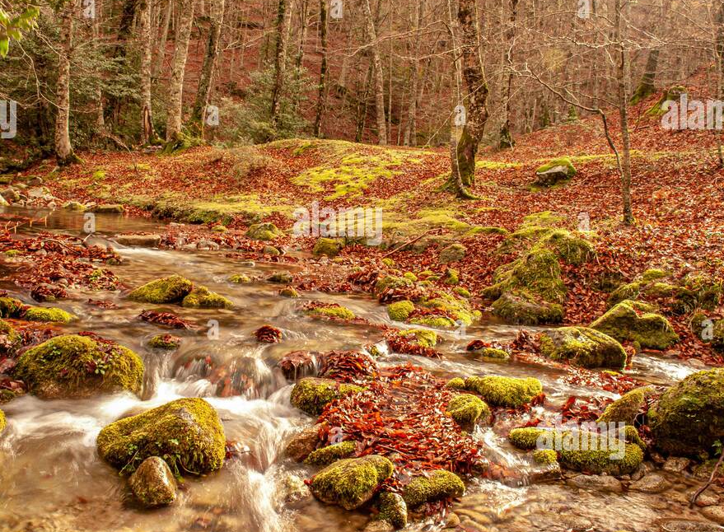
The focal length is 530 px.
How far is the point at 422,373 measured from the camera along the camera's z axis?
6.83 m

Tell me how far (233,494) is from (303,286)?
6246mm

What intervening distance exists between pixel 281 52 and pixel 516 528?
79.4 feet

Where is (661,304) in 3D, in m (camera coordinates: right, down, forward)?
(4.97, 0.63, 9.08)

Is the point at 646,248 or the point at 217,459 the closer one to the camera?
the point at 217,459

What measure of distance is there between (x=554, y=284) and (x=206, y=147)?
17952mm

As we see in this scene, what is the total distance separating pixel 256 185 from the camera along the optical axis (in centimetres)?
1955

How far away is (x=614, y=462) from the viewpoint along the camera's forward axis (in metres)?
5.16

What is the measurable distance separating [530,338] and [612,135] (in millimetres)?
17771

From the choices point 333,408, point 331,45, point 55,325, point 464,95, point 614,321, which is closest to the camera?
point 333,408

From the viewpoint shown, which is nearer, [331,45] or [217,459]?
[217,459]

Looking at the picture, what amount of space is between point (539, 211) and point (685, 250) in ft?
13.2

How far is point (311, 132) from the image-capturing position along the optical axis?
106ft

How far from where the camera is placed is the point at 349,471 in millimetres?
4513

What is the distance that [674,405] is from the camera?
5.45m

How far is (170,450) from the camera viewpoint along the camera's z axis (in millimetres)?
4616

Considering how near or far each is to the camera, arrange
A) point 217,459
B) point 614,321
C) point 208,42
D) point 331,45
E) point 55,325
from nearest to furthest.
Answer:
point 217,459, point 55,325, point 614,321, point 208,42, point 331,45

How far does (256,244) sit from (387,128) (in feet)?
93.7

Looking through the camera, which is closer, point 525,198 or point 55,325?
point 55,325

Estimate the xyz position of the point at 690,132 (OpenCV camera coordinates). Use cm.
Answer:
(1124, -460, 1871)

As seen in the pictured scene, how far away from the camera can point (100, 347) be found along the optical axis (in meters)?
6.09

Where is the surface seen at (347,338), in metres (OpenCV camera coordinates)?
(-0.24, 1.07, 7.90)

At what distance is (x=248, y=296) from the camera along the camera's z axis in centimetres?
944
